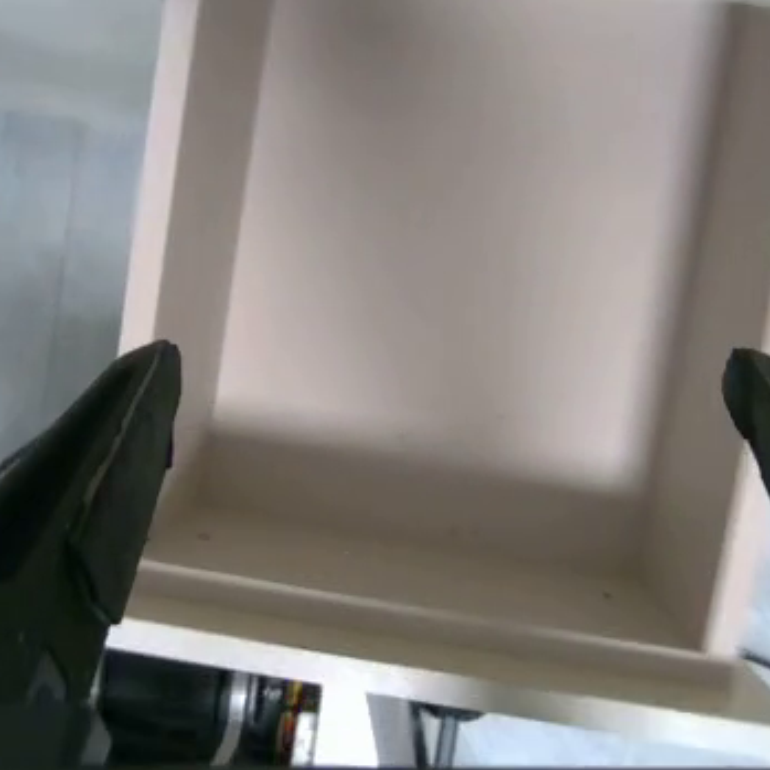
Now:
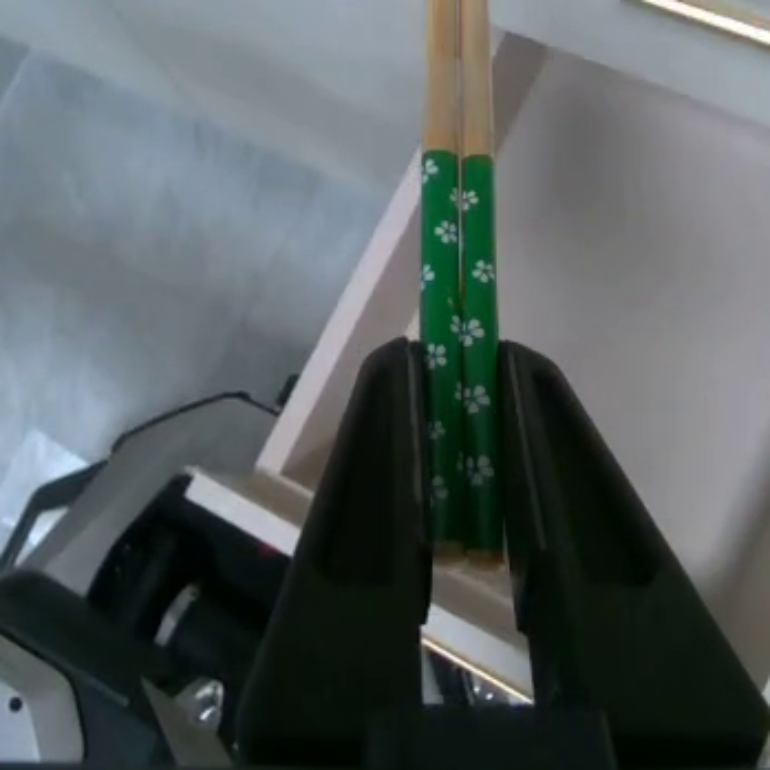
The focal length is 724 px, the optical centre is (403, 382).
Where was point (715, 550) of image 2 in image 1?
[625, 443]
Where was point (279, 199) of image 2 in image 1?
[43, 161]
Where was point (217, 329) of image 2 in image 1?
[30, 332]
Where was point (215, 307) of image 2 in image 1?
[17, 308]
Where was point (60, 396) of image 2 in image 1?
out of view
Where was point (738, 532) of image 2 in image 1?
[645, 418]
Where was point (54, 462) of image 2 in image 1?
out of view
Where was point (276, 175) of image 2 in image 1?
[29, 132]
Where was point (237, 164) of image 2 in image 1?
out of view
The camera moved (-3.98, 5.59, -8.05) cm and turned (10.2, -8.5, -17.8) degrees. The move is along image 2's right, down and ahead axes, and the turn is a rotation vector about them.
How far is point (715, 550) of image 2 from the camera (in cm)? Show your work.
Same point in image 1: (625, 443)
Lens distortion: small
Corrected for the turn = (625, 443) rotated by (-10.2, 8.5, 17.8) degrees = (706, 672)
Disparity in y = 672 − 550 = 122 px
Pixels from centre = 672 − 382 = 290 px
Depth = (focal length × move down − pixels from centre × move ahead) / disparity = (724 × 5.59 − 290 × (-8.05)) / 122 = (4047.16 − (-2334.5)) / 122 = 6381.66 / 122 = 52.3 cm
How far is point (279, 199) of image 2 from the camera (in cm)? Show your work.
Same point in image 1: (43, 161)
Lens distortion: small
Corrected for the turn = (43, 161) rotated by (-10.2, 8.5, 17.8) degrees = (236, 229)
Disparity in x = 236 − 279 = -43 px
Pixels from centre = 236 − 403 = -167 px
Depth = (focal length × move right − pixels from centre × move ahead) / disparity = (724 × (-3.98) − (-167) × (-8.05)) / (-43) = (-2881.52 − 1344.35) / (-43) = -4225.87 / (-43) = 98.3 cm
